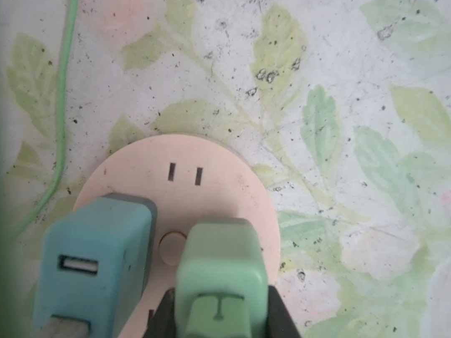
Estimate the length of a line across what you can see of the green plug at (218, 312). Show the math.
Actual span: about 2.4 cm
Opposite edges: (174, 311), (267, 314)
Apparent span = sqrt((267 - 174)^2 + (314 - 311)^2) = 93 px
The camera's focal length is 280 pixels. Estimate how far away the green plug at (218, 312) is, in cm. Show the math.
Distance = focal length * actual span / apparent span = 280 * 2.4 / 93 = 7.2 cm
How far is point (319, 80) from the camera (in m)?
0.158
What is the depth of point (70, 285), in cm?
8.7
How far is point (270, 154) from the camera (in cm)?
16.0
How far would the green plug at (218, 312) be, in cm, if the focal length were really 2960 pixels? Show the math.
Distance = focal length * actual span / apparent span = 2960 * 2.4 / 93 = 76.4 cm
